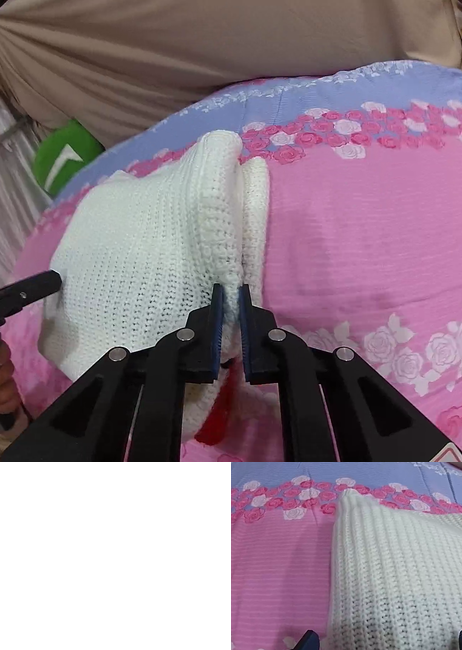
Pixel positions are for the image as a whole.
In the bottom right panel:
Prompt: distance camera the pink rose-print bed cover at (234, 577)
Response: 19 centimetres.

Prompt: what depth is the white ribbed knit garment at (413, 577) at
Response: 13 centimetres.

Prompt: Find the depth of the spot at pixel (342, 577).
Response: 14 centimetres.

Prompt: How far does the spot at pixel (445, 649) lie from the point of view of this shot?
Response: 10 centimetres.

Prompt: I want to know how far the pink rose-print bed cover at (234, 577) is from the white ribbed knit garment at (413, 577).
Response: 18 centimetres.

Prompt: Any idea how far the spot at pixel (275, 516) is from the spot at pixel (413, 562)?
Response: 20 centimetres.

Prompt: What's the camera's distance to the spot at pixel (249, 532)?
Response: 23 centimetres.

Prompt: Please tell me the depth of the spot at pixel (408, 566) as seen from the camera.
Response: 14 centimetres.

